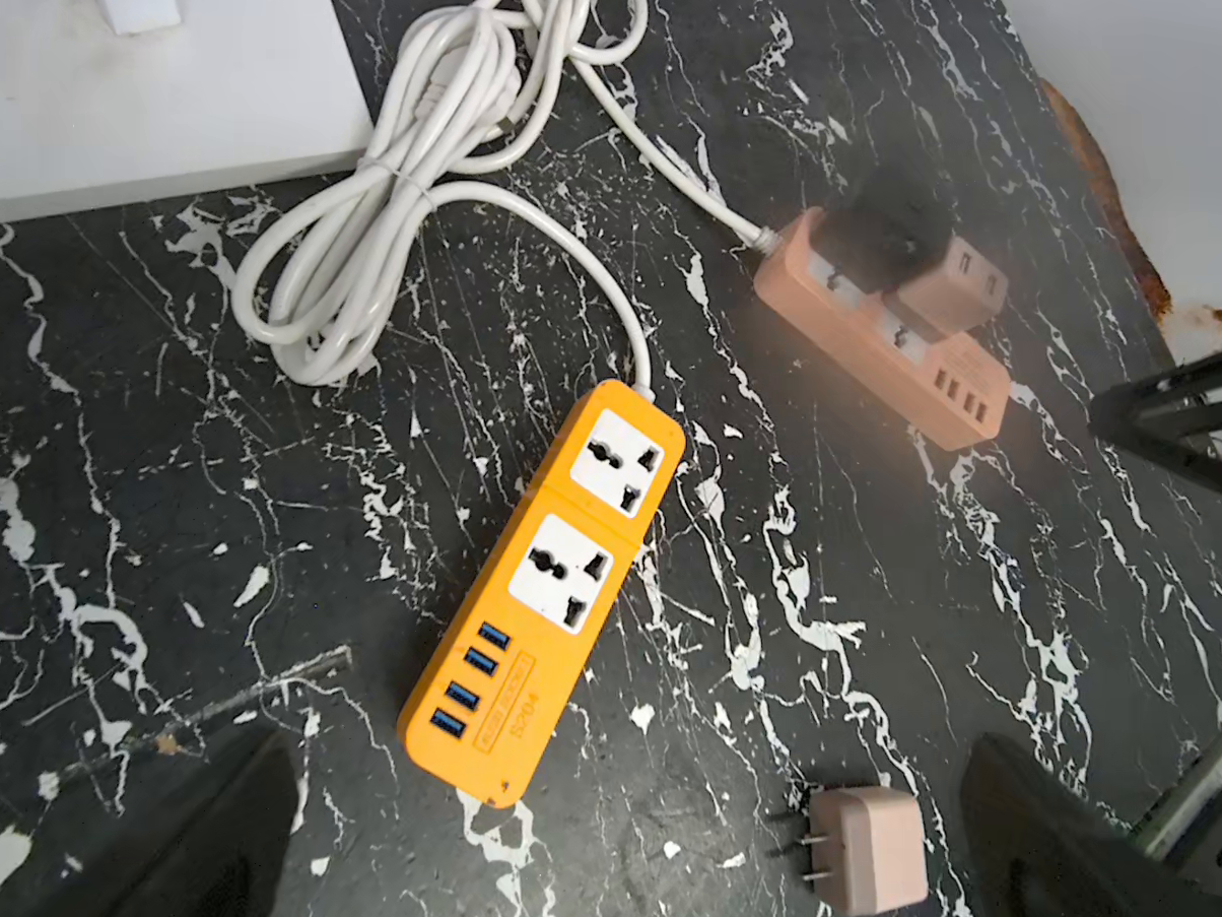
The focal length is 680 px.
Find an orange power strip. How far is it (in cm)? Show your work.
Position in the image: (542, 590)
Endpoints: (490, 559), (605, 620)
Apparent size = √((605 - 490)² + (620 - 559)²) = 130 px
Real size ≈ 5.1 cm
Distance = focal length × real size / apparent size = 680 × 5.1 / 130 = 26.7 cm
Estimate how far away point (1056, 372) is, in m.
0.46
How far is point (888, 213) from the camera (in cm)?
32.2
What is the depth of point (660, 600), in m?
0.31
